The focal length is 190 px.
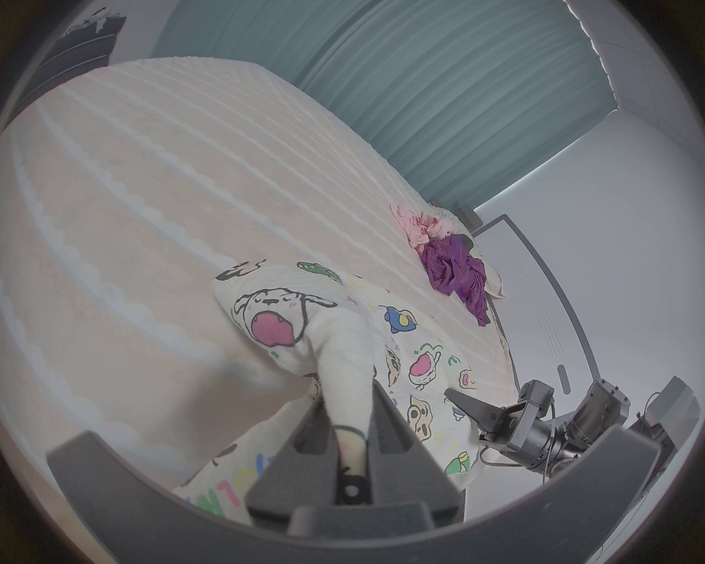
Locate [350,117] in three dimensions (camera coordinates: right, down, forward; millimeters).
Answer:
(-2, -1187, 1109)

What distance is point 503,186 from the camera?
1.344 meters

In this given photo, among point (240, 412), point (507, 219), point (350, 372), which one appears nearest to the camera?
point (350, 372)

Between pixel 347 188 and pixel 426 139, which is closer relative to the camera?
pixel 347 188

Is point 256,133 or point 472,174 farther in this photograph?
point 472,174

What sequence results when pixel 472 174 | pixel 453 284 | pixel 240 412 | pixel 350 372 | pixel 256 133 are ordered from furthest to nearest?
pixel 472 174 → pixel 453 284 → pixel 256 133 → pixel 240 412 → pixel 350 372

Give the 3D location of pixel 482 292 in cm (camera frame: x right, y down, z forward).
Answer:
(48.9, 3.6, 62.5)

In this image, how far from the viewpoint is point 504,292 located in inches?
40.55

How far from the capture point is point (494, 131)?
1007mm

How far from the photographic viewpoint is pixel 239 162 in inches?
8.62

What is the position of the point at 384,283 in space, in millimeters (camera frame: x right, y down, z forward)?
(56, 2, 315)

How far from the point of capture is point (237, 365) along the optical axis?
0.122 m

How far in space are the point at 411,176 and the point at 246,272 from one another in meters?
1.668

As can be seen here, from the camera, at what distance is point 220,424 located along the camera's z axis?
0.093m

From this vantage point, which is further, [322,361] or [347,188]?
[347,188]

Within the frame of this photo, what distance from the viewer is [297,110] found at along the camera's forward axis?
0.500 meters

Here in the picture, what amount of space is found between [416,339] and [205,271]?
22.2 cm

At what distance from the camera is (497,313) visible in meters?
1.017

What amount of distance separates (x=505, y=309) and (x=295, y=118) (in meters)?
1.413

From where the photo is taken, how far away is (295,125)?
16.34 inches

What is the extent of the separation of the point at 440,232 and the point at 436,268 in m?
0.146

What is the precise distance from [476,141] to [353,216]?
1571 millimetres

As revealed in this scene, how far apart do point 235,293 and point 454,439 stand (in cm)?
23.1
